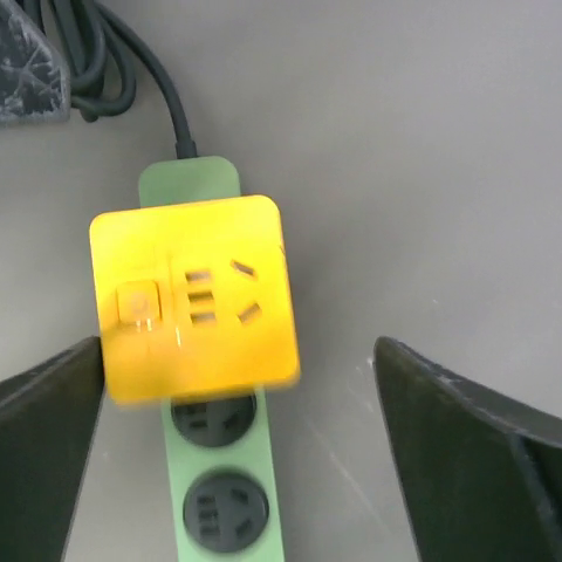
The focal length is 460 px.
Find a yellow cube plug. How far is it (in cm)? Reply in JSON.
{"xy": [192, 299], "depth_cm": 14.0}
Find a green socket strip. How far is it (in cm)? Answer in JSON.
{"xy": [224, 493], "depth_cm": 19.5}
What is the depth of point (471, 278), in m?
0.235
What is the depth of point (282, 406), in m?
0.228
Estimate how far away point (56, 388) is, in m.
0.109
